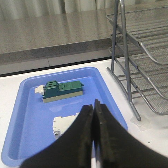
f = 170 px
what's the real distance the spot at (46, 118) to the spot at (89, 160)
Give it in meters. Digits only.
0.397
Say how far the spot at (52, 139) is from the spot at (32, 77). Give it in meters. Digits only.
0.264
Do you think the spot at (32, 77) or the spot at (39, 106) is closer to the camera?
spot at (39, 106)
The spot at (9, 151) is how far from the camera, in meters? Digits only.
0.364
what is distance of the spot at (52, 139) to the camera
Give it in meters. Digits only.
0.405
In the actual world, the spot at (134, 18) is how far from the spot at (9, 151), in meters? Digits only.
0.544
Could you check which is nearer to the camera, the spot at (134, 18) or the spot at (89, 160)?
spot at (89, 160)
